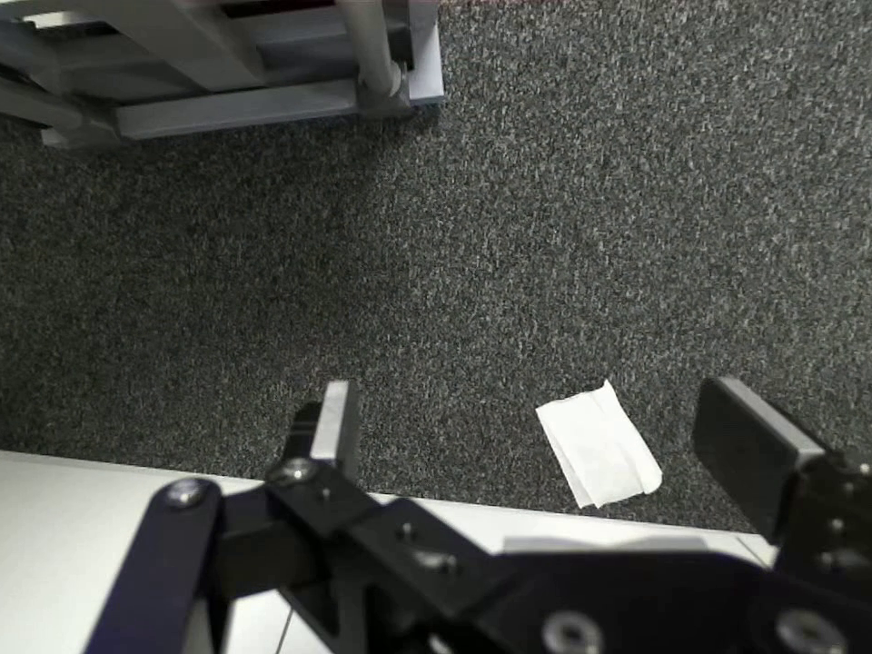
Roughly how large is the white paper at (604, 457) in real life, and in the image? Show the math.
True size ≈ 19.4 cm
Edge pixels: (575, 395), (624, 498)
Size in the image = √((624 − 575)² + (498 − 395)²) = 114 px
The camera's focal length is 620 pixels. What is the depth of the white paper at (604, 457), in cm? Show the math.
Distance = focal length × true size ÷ size in the image = 620 × 19.4 ÷ 114 = 105.5 cm
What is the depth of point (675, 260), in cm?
100.9
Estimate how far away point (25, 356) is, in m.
1.071
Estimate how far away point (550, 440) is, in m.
1.053
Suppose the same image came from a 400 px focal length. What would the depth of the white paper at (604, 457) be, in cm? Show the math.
Distance = focal length × true size ÷ size in the image = 400 × 19.4 ÷ 114 = 68.1 cm
